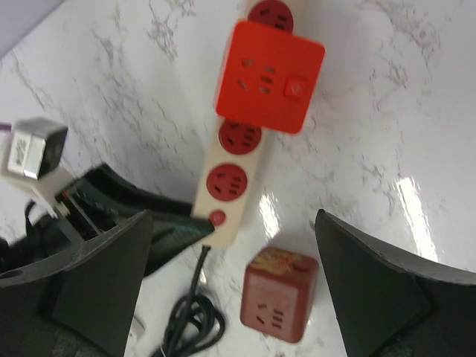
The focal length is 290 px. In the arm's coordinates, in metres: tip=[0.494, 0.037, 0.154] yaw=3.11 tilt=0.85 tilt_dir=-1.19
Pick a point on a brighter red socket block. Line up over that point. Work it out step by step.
Brighter red socket block: at (271, 66)
Where the gripper would land: (295, 186)
Gap right in the picture ≈ 0.006 m, after correcting for the viewing angle (in raw pixels, the point is left of the landing spot)
Gap up in the picture ≈ 0.085 m
Picture right, in the arm's axes = (cos(yaw), sin(yaw)) = (cos(3.11), sin(3.11)) = (-1.000, 0.032)
Picture up, in the arm's axes = (-sin(yaw), cos(yaw)) = (-0.032, -1.000)
Move = gap right × picture right + gap up × picture up = 0.006 × (-1.000, 0.032) + 0.085 × (-0.032, -1.000) = (-0.009, -0.085) m
Goal = tip + move = (0.494, 0.037) + (-0.009, -0.085) = (0.485, -0.048) m
Length of the move = √((-0.009)² + (-0.085)²) = 0.085 m
Lined up to begin with (within 0.02 m)? 0.085 ≥ 0.02, so no
